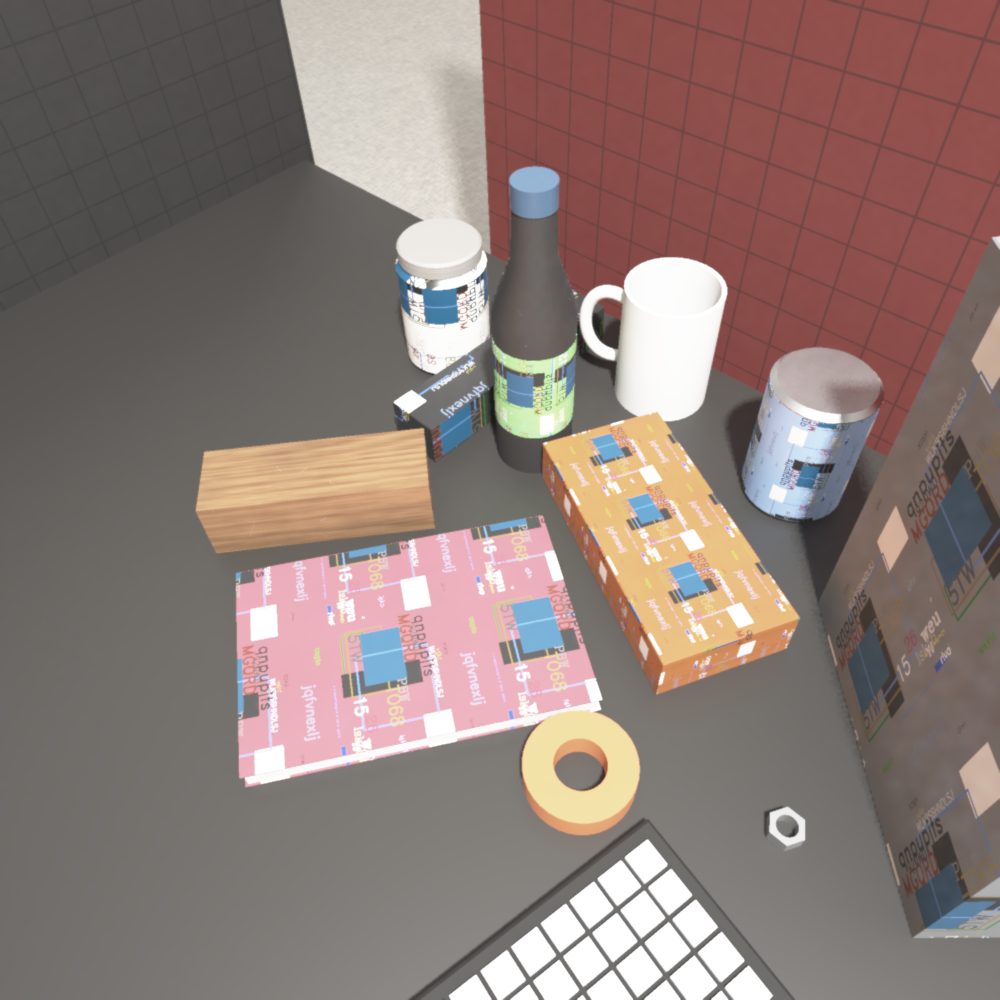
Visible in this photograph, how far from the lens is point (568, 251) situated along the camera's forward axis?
124.8 centimetres

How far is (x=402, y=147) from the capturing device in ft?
7.98

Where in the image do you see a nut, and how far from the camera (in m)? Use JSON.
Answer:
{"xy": [790, 819], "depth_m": 0.478}

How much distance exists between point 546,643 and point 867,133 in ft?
2.13

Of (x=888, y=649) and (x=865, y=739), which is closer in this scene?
(x=888, y=649)

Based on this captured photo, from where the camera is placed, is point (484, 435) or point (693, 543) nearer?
point (693, 543)

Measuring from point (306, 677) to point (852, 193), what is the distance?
75.6cm

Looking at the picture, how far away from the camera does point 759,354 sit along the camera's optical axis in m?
1.11

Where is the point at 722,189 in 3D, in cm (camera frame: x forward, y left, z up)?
(100.3, -26.6, 37.1)

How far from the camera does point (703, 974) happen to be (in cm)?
42.0

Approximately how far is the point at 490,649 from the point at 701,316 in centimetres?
28.7

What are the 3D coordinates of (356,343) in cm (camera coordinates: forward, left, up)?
(77.0, 13.2, 14.4)

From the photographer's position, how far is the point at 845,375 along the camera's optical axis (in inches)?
22.11

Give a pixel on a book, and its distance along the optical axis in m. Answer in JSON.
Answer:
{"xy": [404, 649], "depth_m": 0.546}

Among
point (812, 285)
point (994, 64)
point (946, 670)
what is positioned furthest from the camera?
point (812, 285)

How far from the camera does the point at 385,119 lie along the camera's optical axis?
2.54m

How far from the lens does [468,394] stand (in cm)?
66.7

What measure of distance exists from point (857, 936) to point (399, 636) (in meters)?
0.31

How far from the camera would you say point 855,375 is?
56.1 cm
